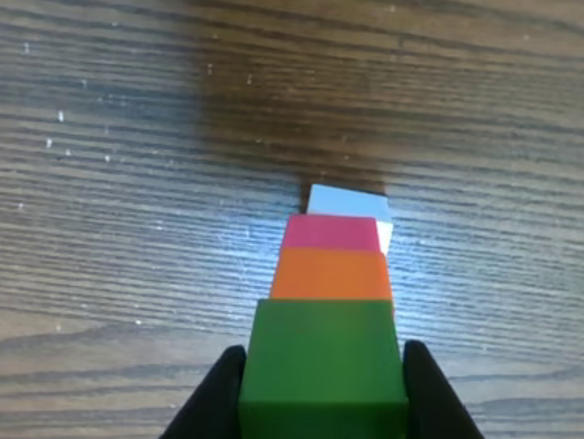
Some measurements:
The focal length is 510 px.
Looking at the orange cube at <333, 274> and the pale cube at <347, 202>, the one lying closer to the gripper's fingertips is the orange cube.
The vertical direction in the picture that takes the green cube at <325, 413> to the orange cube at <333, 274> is up.
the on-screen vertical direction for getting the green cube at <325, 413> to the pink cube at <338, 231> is up
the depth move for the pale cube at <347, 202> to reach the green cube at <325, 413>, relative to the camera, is closer
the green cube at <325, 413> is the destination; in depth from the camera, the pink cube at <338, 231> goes closer
